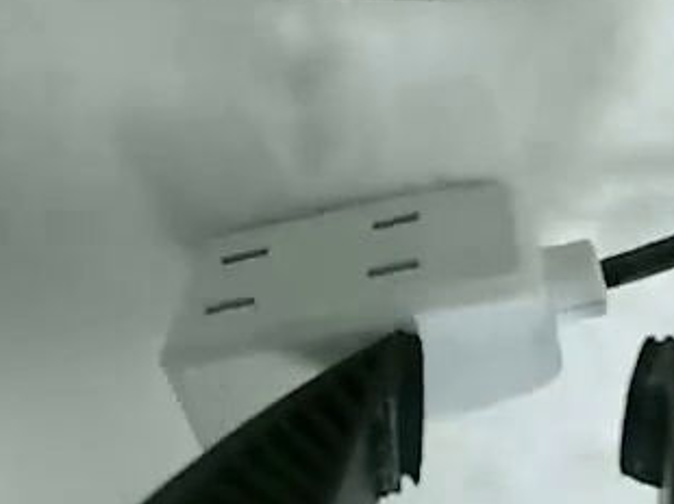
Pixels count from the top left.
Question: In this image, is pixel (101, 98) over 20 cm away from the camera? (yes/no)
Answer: no

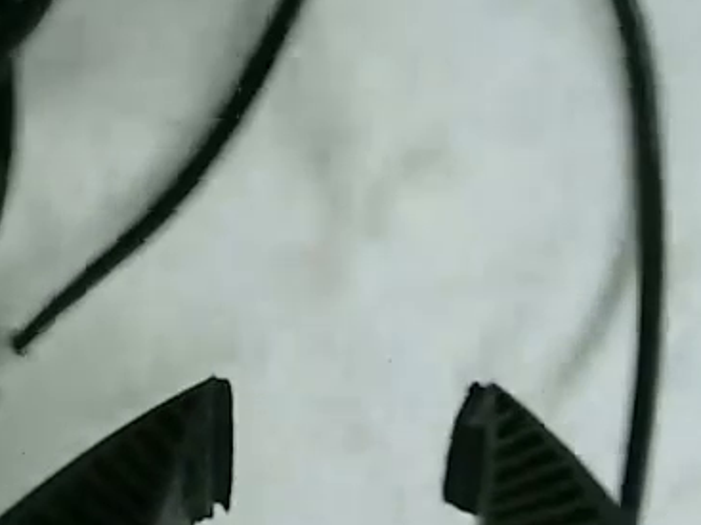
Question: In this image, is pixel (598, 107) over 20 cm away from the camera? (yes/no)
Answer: no

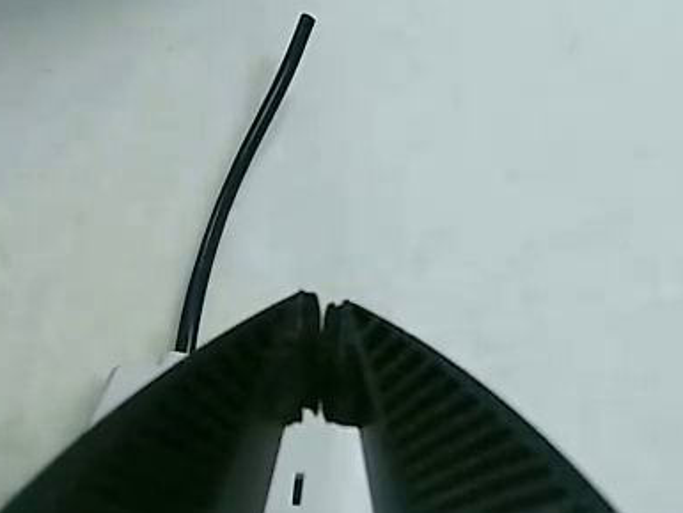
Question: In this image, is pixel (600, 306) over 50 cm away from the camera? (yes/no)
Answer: no

